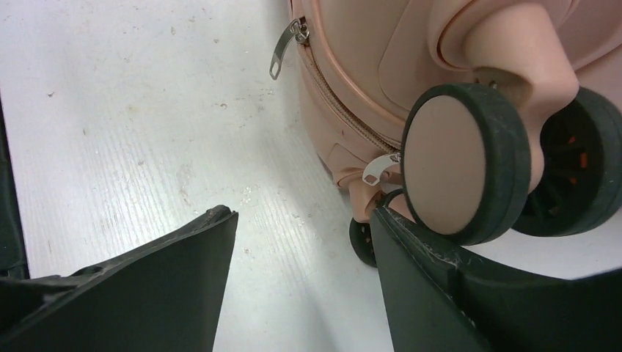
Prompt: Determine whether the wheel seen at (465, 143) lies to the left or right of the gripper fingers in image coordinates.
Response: right

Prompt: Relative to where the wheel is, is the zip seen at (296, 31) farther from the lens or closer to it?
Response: farther

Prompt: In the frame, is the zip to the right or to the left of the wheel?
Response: left

